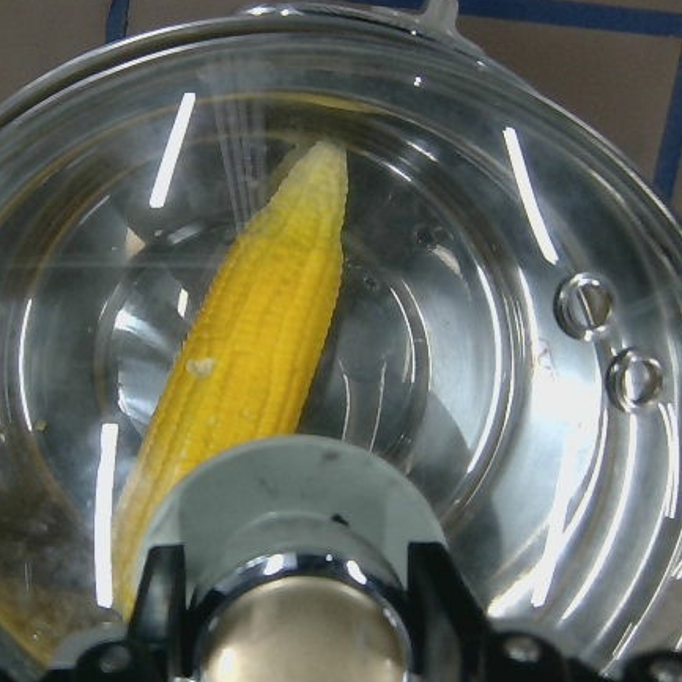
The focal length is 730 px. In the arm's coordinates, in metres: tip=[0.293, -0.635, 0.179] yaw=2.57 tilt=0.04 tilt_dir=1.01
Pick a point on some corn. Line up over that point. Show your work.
Corn: pixel (240, 381)
Spot straight below the gripper: (295, 583)
Error right in the image ≈ -0.012 m
Error up in the image ≈ 0.026 m
Image right, in the arm's axes = (cos(yaw), sin(yaw)) = (cos(2.57), sin(2.57)) = (-0.841, 0.541)
Image up, in the arm's axes = (-sin(yaw), cos(yaw)) = (-0.541, -0.841)
Move = error right × image right + error up × image up = -0.012 × (-0.841, 0.541) + 0.026 × (-0.541, -0.841) = (-0.004, -0.028) m
New position = tip + move = (0.293, -0.635) + (-0.004, -0.028) = (0.289, -0.663) m
Distance to move = √((-0.004)² + (-0.028)²) = 0.028 m
Already lined up (within 0.02 m)? 0.028 ≥ 0.02, so no
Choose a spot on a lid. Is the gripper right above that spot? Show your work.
Lid: pixel (533, 347)
Spot straight below the gripper: (295, 583)
Error right in the image ≈ 0.089 m
Error up in the image ≈ 0.032 m
Image right, in the arm's axes = (cos(yaw), sin(yaw)) = (cos(2.57), sin(2.57)) = (-0.841, 0.541)
Image up, in the arm's axes = (-sin(yaw), cos(yaw)) = (-0.541, -0.841)
Move = error right × image right + error up × image up = 0.089 × (-0.841, 0.541) + 0.032 × (-0.541, -0.841) = (-0.092, 0.021) m
New position = tip + move = (0.293, -0.635) + (-0.092, 0.021) = (0.201, -0.614) m
Distance to move = √((-0.092)² + 0.021²) = 0.094 m
Lined up (within 0.02 m)? 0.094 ≥ 0.02, so no
